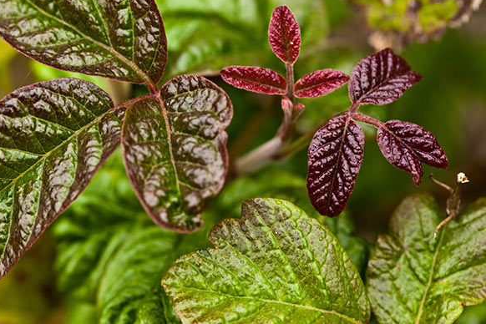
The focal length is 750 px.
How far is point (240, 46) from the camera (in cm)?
22.4
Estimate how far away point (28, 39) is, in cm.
17.0
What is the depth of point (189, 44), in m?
0.216
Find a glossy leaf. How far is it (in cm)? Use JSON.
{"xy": [11, 177], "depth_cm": 16.6}
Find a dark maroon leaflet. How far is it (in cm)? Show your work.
Location: (334, 164)
Edges: (324, 215), (345, 113)
Size in the image = √((345 − 324)² + (215 − 113)²) = 104 px
Actual size ≈ 2.3 cm
Depth = focal length × actual size ÷ size in the image = 750 × 2.3 ÷ 104 = 16.6 cm
